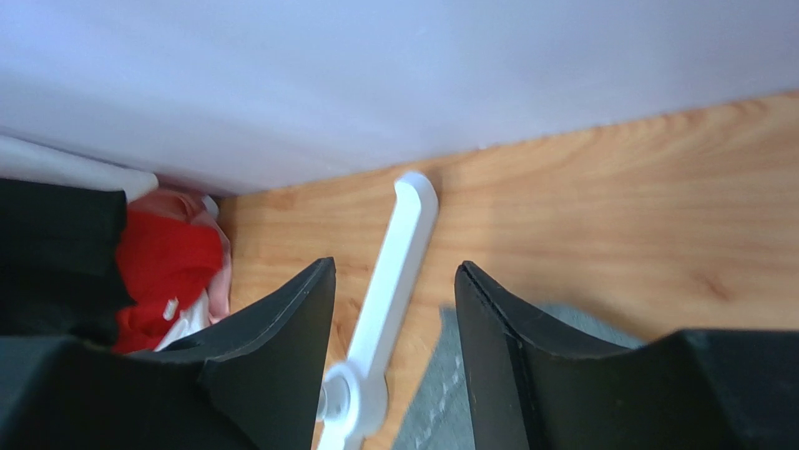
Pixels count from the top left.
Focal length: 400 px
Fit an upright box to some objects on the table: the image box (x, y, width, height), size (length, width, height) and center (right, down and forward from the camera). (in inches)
- white plastic bar: [348, 172, 90, 206]; [6.1, 1.1, 1.1]; [-0.1, 1.6, 12.3] in

